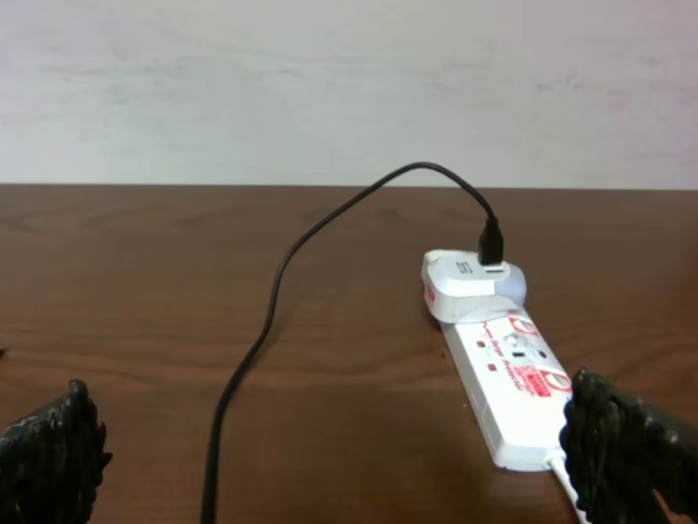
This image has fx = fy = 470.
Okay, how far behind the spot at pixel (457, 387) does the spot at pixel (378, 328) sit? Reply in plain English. From the camera, the spot at pixel (378, 328) is more distant than the spot at pixel (457, 387) by 49 millimeters.
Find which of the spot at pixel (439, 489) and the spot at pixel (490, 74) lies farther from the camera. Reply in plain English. Of the spot at pixel (439, 489) and the spot at pixel (490, 74), the camera is farther from the spot at pixel (490, 74).
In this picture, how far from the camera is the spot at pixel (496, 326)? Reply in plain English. In camera coordinates, the spot at pixel (496, 326) has a depth of 347 millimeters.
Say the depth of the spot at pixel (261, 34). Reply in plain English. The spot at pixel (261, 34) lies at roughly 518 millimeters from the camera.
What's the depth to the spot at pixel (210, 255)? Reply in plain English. The depth at the spot at pixel (210, 255) is 458 millimeters.
